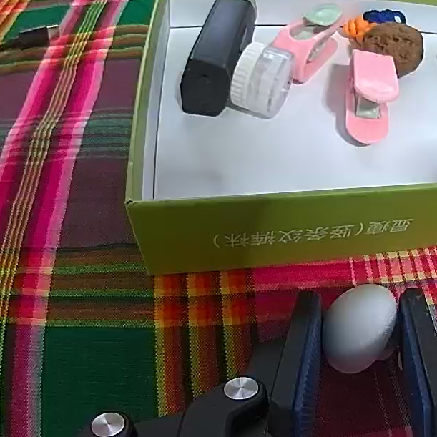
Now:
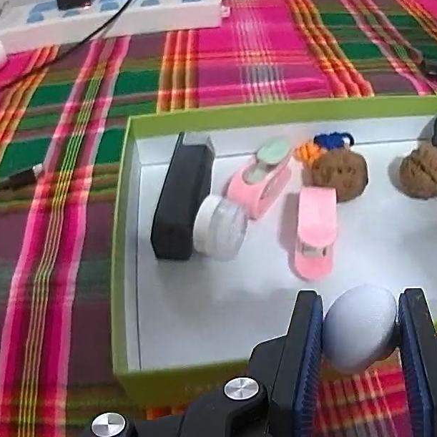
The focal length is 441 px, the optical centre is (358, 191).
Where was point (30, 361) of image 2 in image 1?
[15, 223]
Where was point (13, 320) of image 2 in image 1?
[3, 177]
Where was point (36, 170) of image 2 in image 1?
[50, 30]
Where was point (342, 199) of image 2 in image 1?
[398, 67]
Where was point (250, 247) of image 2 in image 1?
[292, 110]
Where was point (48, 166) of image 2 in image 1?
[64, 28]
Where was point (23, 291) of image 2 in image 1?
[19, 146]
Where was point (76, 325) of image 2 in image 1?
[77, 179]
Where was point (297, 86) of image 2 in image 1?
out of view
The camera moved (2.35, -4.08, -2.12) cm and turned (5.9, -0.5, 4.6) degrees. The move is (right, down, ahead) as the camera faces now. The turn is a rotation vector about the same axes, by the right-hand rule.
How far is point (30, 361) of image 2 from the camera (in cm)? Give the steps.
Same point in image 1: (15, 223)
Lens distortion: too large to triangulate
Depth by eye ≈ 14.1 cm
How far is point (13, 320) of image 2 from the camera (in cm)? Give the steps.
Same point in image 1: (3, 177)
Lens distortion: too large to triangulate
Depth by eye ≈ 15.1 cm
